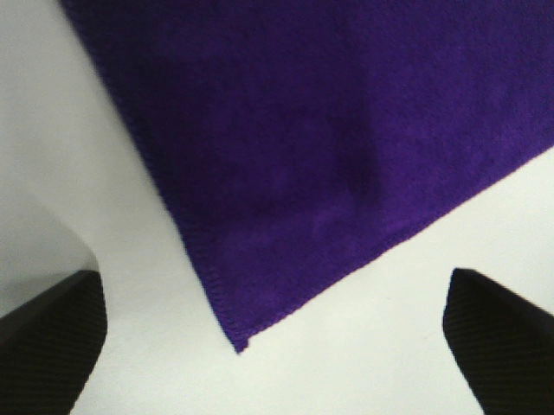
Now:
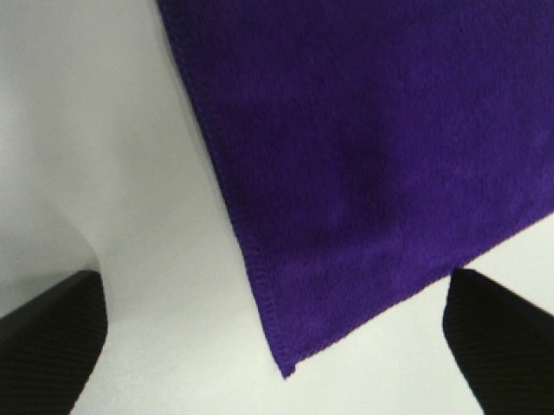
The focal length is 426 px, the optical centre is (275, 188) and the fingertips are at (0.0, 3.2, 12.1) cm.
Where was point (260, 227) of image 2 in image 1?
[193, 198]
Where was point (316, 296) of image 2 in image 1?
[265, 267]
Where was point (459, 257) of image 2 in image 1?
[417, 220]
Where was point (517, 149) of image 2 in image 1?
[473, 105]
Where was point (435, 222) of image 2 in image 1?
[389, 186]
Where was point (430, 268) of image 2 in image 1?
[387, 233]
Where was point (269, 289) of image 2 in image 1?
[211, 263]
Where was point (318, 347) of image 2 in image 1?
[272, 319]
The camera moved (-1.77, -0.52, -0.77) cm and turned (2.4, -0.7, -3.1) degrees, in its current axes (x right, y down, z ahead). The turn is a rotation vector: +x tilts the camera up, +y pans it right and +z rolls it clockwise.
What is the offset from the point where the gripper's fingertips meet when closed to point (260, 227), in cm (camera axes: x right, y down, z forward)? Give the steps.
In image 1: (193, 198)
Lens distortion: small
Corrected for the turn = (193, 198) rotated by (-2.4, 0.7, 3.1) degrees = (197, 212)
Parallax in x = 197 - 260 = -63 px
Pixels from centre = 197 - 275 = -78 px
Depth = (focal length · move right - pixels from centre · move ahead) / parallax = (426 · (-1.77) - (-78) · (-0.77)) / (-63) = (-754.02 - 60.06) / (-63) = -814.08 / (-63) = 12.9 cm
Right of the camera = (x - centre x) · depth / focal length = (260 - 275) · 12.9 / 426 = -0.5 cm
Down from the camera = (y - centre y) · depth / focal length = (227 - 188) · 12.9 / 426 = 1.2 cm
From the fingertips = (right, down, depth) - fingertips = (-0.5, 1.2, 12.9) - (0.0, 3.2, 12.1) = (-0.5, -2.0, 0.8) cm
Between the fingers? maybe
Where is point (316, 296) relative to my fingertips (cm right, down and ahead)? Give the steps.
In image 1: (265, 267)
Lens distortion: small
Corrected for the turn = (265, 267) rotated by (-2.4, 0.7, 3.1) degrees = (265, 285)
Parallax in x = 265 - 316 = -51 px
Pixels from centre = 265 - 275 = -10 px
Depth = (focal length · move right - pixels from centre · move ahead) / parallax = (426 · (-1.77) - (-10) · (-0.77)) / (-51) = (-754.02 - 7.7) / (-51) = -761.72 / (-51) = 14.9 cm
Right of the camera = (x - centre x) · depth / focal length = (316 - 275) · 14.9 / 426 = 1.4 cm
Down from the camera = (y - centre y) · depth / focal length = (296 - 188) · 14.9 / 426 = 3.8 cm
From the fingertips = (right, down, depth) - fingertips = (1.4, 3.8, 14.9) - (0.0, 3.2, 12.1) = (1.4, 0.6, 2.8) cm
Between the fingers? no
